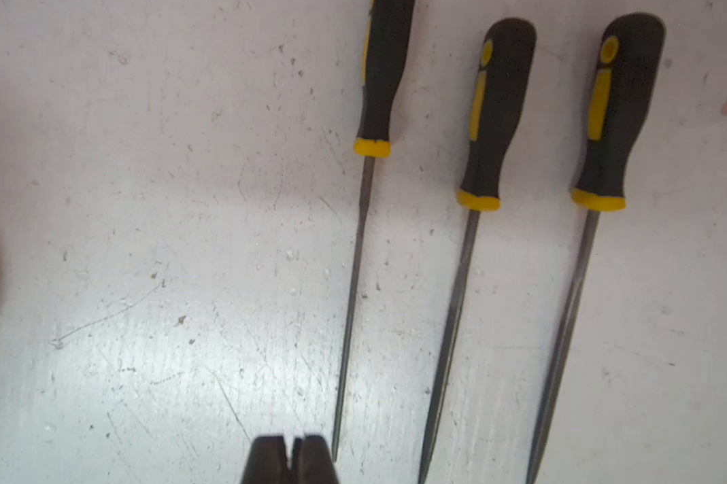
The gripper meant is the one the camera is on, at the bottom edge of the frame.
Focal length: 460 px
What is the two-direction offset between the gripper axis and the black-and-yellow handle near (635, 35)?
0.109 m right / 0.067 m up
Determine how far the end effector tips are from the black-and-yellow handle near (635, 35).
0.159 m
